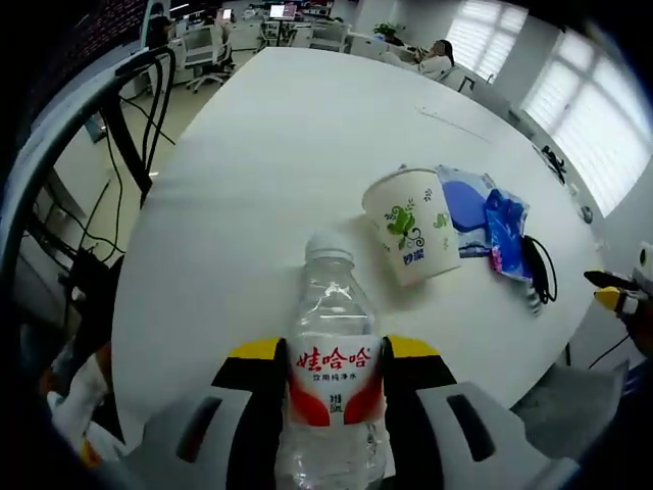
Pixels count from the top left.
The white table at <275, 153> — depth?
The camera is 234 mm from the white table at <275, 153>.
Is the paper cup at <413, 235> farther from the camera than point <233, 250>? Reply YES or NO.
NO
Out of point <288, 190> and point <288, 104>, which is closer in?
Should be point <288, 190>.
